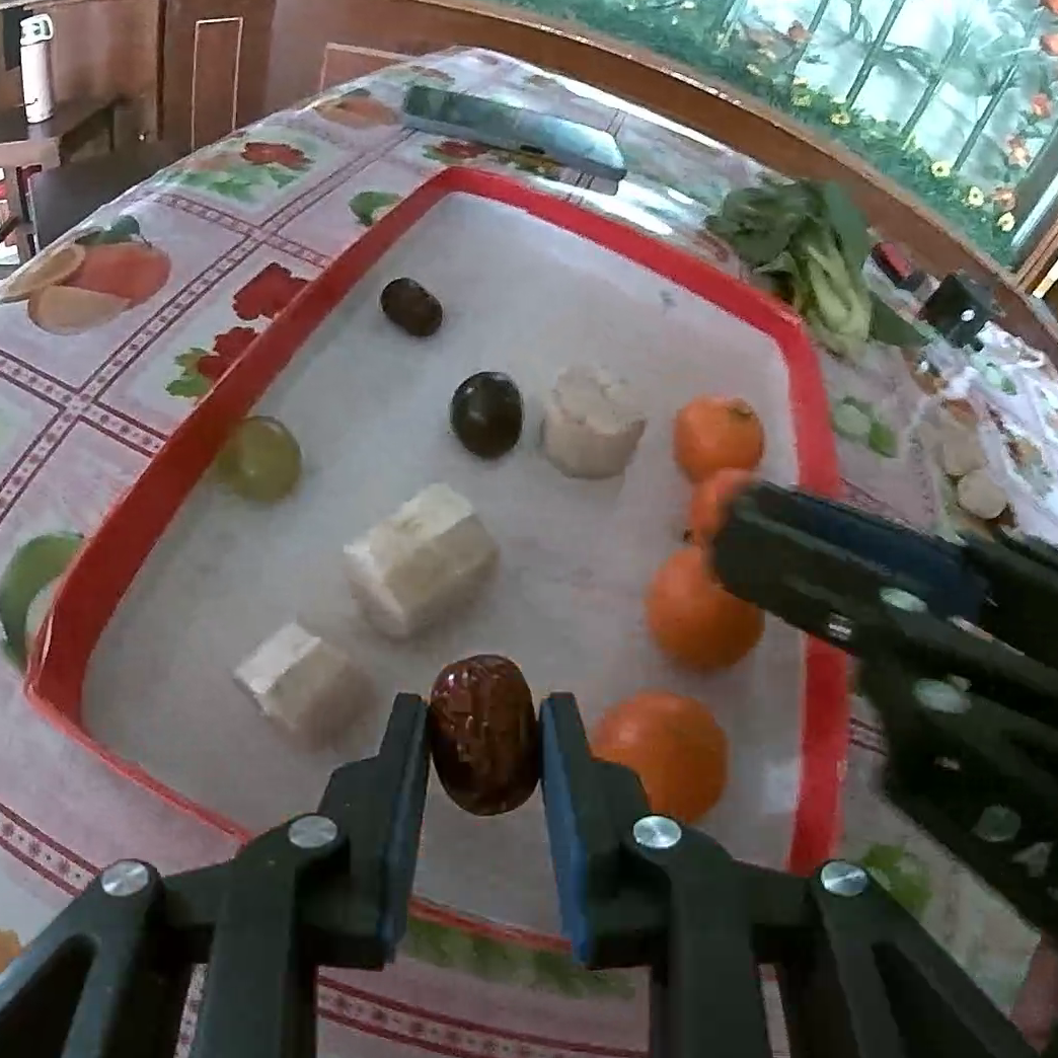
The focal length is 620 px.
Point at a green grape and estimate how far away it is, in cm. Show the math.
Position in the image: (262, 459)
Opposite edges: (241, 498), (283, 425)
Size in the image = √((283 - 241)² + (498 - 425)²) = 84 px
Real size ≈ 2.4 cm
Depth = focal length · real size / size in the image = 620 · 2.4 / 84 = 17.7 cm
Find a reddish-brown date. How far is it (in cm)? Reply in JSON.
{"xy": [482, 733], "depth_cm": 11.2}
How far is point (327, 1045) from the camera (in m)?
0.108
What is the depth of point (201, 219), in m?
0.237
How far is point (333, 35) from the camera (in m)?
0.935
